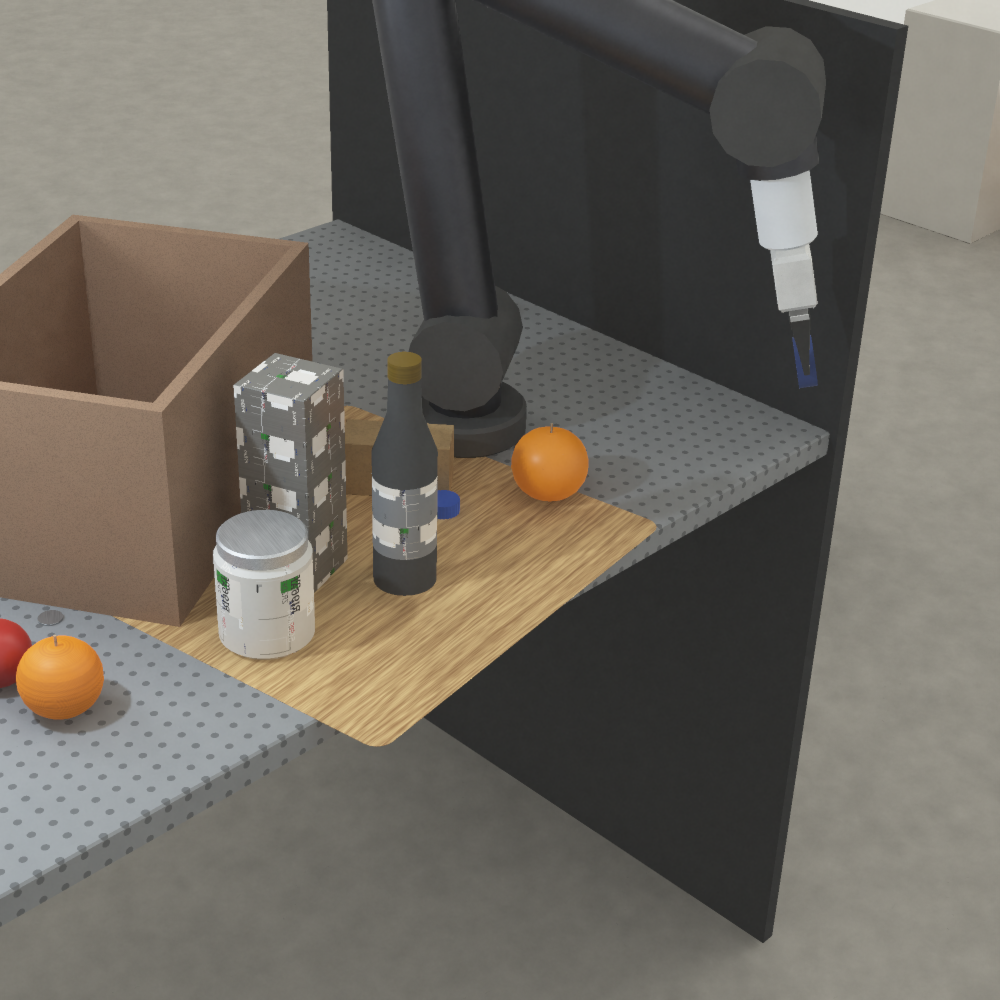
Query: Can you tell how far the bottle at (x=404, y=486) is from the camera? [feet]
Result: 5.1 feet
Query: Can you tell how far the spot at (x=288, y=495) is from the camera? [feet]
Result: 5.1 feet
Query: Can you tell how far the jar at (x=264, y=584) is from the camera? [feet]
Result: 4.8 feet
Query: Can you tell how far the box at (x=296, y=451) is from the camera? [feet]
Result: 5.0 feet
